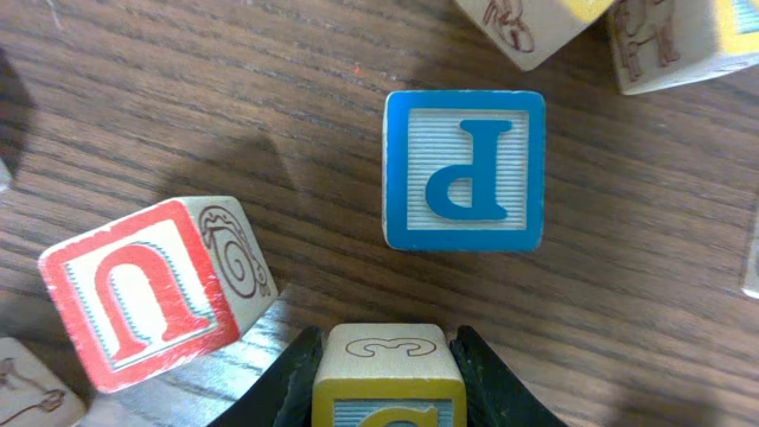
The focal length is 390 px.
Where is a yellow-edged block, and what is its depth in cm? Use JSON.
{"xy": [388, 380], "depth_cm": 7.0}
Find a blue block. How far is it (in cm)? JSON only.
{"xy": [465, 135], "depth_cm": 7.1}
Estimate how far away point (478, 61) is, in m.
0.101
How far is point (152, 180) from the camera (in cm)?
10.0
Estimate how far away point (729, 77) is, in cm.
10.2
